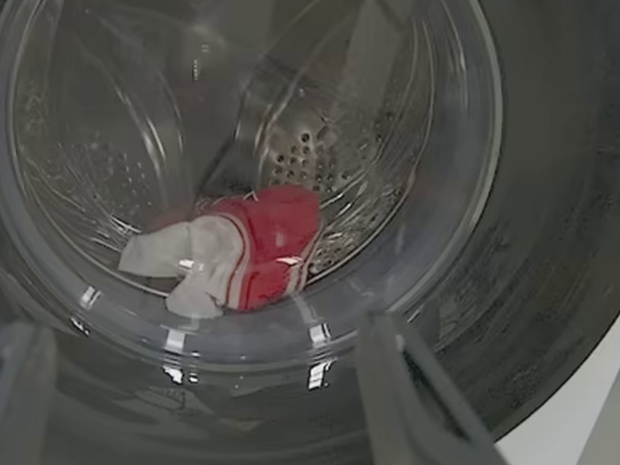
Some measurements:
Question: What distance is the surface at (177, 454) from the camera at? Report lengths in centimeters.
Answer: 45.2 centimetres

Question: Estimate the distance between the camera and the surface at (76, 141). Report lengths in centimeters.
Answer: 44.5 centimetres

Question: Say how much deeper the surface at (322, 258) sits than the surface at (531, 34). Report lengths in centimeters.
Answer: 12.6 centimetres

